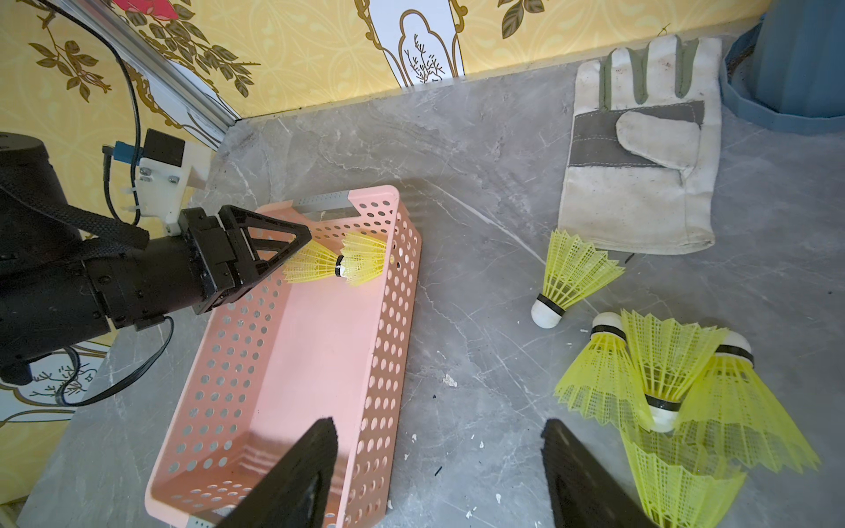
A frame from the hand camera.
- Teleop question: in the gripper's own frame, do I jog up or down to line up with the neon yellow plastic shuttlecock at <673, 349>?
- You'd move down.
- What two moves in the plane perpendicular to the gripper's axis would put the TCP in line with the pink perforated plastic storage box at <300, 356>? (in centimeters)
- Move the gripper 16.3cm left and 16.8cm down.
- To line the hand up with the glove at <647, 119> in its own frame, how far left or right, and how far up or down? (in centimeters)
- Move the gripper 23.0cm right and 7.6cm up.
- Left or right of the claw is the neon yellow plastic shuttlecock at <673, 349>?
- Hmm, right.
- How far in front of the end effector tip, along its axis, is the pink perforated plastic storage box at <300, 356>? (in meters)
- 0.217m ahead.
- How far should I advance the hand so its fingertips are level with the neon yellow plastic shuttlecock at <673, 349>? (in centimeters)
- 9.8cm.
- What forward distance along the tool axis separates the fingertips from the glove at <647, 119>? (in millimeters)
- Approximately 293mm.
